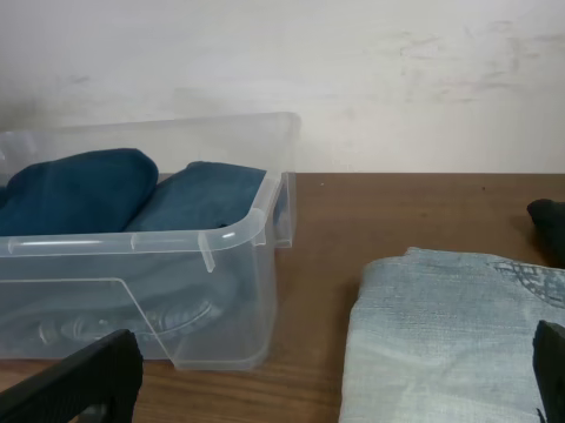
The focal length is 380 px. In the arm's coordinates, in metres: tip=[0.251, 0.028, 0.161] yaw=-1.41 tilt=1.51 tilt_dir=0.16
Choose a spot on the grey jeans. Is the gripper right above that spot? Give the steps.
Grey jeans: pixel (449, 310)
Spot straight below the gripper: below the image
Offset right in the image ≈ 0.082 m
Offset up in the image ≈ 0.139 m
Image right, in the arm's axes = (cos(yaw), sin(yaw)) = (cos(-1.41), sin(-1.41)) = (0.160, -0.987)
Image up, in the arm's axes = (-sin(yaw), cos(yaw)) = (0.987, 0.160)
Move = offset right × image right + offset up × image up = 0.082 × (0.160, -0.987) + 0.139 × (0.987, 0.160) = (0.150, -0.059) m
Goal = tip + move = (0.251, 0.028) + (0.150, -0.059) = (0.401, -0.031) m
Length of the move = √(0.150² + (-0.059)²) = 0.161 m
Lined up (within 0.02 m)? 0.161 ≥ 0.02, so no
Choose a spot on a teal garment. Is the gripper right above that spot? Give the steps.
Teal garment: pixel (78, 194)
Spot straight below the gripper: below the image
Offset right in the image ≈ -0.244 m
Offset up in the image ≈ 0.267 m
Image right, in the arm's axes = (cos(yaw), sin(yaw)) = (cos(-1.41), sin(-1.41)) = (0.160, -0.987)
Image up, in the arm's axes = (-sin(yaw), cos(yaw)) = (0.987, 0.160)
Move = offset right × image right + offset up × image up = -0.244 × (0.160, -0.987) + 0.267 × (0.987, 0.160) = (0.224, 0.284) m
Goal = tip + move = (0.251, 0.028) + (0.224, 0.284) = (0.475, 0.312) m
Length of the move = √(0.224² + 0.284²) = 0.362 m
Lined up (within 0.02 m)? 0.362 ≥ 0.02, so no
